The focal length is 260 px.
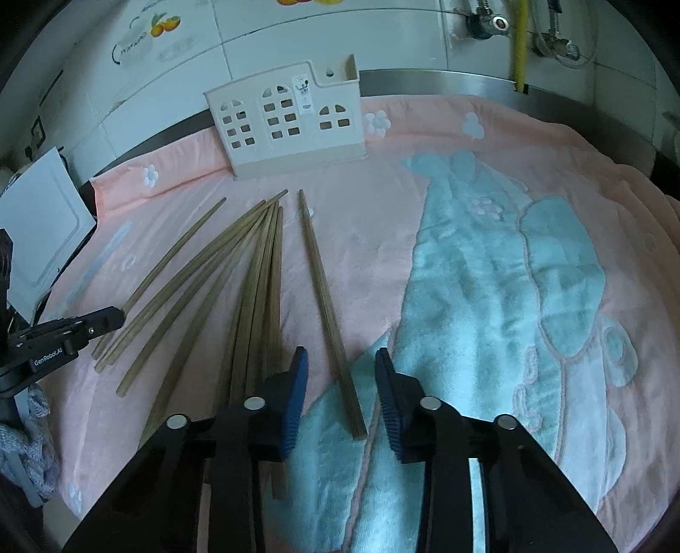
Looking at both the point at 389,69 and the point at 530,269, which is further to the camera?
the point at 389,69

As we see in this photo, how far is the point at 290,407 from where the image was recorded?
0.08 metres

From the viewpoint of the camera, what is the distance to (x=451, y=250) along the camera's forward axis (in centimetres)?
17.3

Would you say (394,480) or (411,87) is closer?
(394,480)

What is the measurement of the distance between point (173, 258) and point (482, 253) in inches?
11.04

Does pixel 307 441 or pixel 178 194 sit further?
pixel 178 194

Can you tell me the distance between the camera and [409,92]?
0.28 m

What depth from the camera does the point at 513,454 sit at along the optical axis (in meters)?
0.05

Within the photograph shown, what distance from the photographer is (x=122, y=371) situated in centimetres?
14.7

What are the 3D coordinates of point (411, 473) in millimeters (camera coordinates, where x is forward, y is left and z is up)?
(91, -32, -80)

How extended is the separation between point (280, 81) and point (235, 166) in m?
0.14

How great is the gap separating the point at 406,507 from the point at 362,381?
0.07 metres

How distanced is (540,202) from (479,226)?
4.12 inches

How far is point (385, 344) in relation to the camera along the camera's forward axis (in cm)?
13.7

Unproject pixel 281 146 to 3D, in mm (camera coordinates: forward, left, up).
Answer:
(289, 72, 180)

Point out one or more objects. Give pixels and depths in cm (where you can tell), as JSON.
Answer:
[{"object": "fanned chopsticks", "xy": [254, 272], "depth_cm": 18.5}, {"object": "white board", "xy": [38, 238]}, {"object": "yellow pipe", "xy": [518, 43]}, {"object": "holder", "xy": [293, 127], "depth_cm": 27.0}]

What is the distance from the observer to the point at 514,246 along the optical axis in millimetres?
166

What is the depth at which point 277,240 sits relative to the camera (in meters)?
0.20
